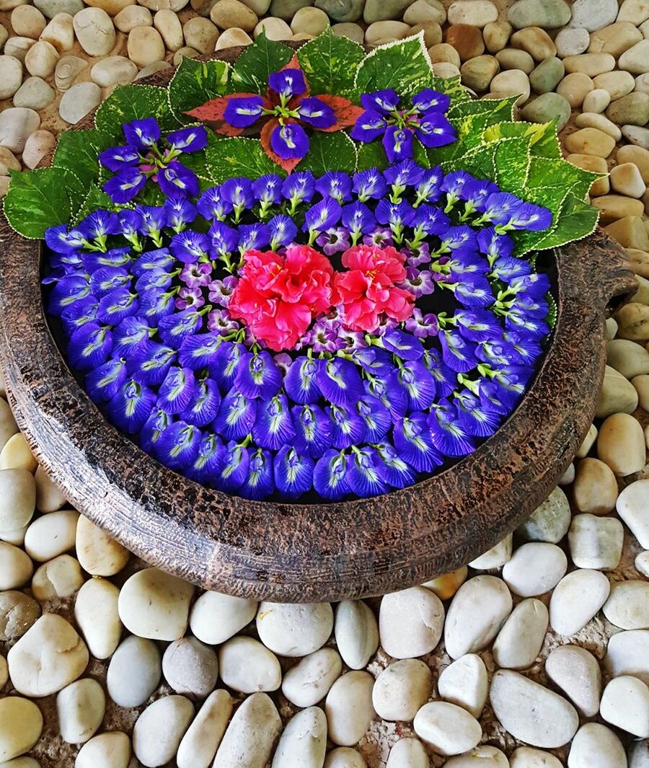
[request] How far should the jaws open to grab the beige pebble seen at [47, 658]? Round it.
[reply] 2 inches
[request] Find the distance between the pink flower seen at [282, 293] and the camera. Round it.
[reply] 35 inches
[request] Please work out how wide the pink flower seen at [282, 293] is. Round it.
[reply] 3 inches
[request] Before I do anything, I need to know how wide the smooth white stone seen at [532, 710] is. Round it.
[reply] 2 inches
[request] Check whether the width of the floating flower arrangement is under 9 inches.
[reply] no
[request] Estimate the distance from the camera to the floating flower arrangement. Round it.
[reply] 36 inches
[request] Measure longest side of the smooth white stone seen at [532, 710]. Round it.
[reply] 3 inches
